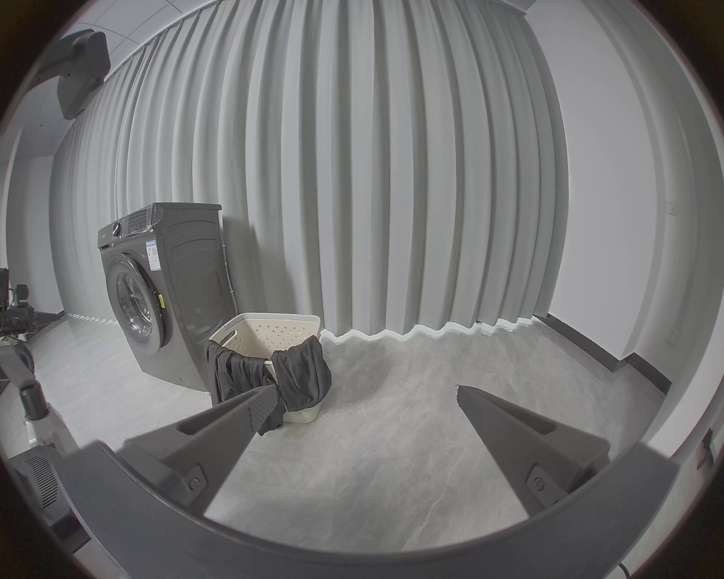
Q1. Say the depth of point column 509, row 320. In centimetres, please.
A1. 125.0 centimetres, roughly.

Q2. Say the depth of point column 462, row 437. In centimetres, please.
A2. 55.0 centimetres, roughly.

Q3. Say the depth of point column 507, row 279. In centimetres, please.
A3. 114.5 centimetres, roughly.

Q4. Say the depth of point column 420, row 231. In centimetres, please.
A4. 104.5 centimetres, roughly.

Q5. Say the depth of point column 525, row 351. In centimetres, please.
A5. 96.4 centimetres, roughly.

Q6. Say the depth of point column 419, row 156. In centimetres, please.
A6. 89.9 centimetres, roughly.

